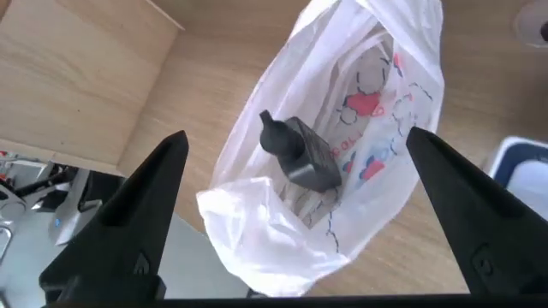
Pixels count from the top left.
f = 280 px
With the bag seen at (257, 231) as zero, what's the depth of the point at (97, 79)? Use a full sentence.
The additional distance from the camera to the point at (97, 79), beyond the bag seen at (257, 231), is 20.7 centimetres.

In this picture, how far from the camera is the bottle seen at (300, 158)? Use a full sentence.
The bottle seen at (300, 158) sits 27.8 centimetres from the camera.

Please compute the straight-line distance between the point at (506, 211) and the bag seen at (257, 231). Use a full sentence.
In the real scene, the point at (506, 211) and the bag seen at (257, 231) are separated by 25.6 centimetres, point to point.

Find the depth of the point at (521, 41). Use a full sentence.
From the look of it, the point at (521, 41) is 29.9 centimetres from the camera.

